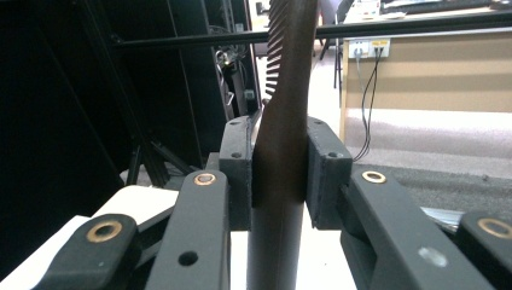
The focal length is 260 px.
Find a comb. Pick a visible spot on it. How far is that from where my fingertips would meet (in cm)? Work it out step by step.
Where the fingertips would meet: at (276, 160), depth ~ 11.2 cm
Comb: at (284, 109), depth ~ 9.0 cm
Forward = object depth - fingertip depth = 9.0 - 11.2 = -2.2 cm
Right of the fingertips ~ 0.1 cm
Down from the fingertips ~ -1.9 cm
Straight-line distance = sqrt(forward**2 + right**2 + down**2) = sqrt((-2.2)**2 + 0.1**2 + (-1.9)**2) = 2.9 cm
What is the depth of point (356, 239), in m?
0.074
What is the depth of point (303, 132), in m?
0.092
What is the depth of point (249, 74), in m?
1.850
